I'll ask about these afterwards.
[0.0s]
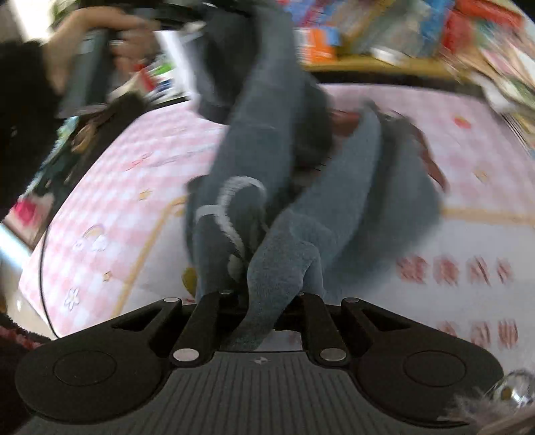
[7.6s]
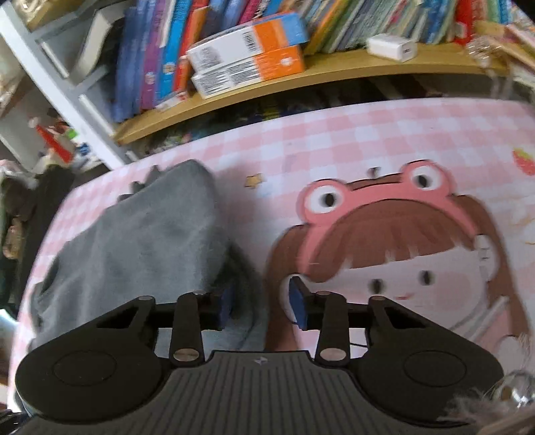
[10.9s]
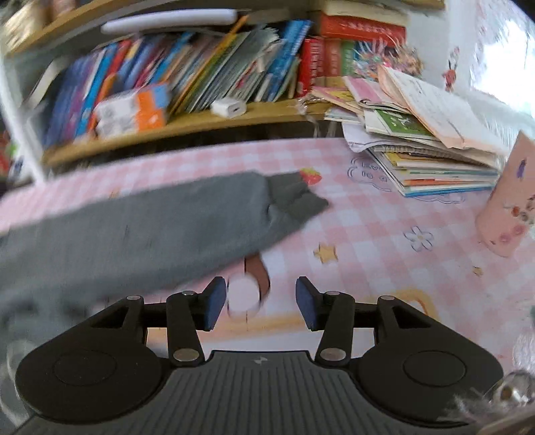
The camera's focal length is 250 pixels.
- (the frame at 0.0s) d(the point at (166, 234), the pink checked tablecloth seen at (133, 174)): 20.1 centimetres
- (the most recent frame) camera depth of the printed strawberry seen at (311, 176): 34.9 centimetres
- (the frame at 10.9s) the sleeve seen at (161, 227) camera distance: 27.8 centimetres
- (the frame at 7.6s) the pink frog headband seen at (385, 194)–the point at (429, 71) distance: 20.9 centimetres
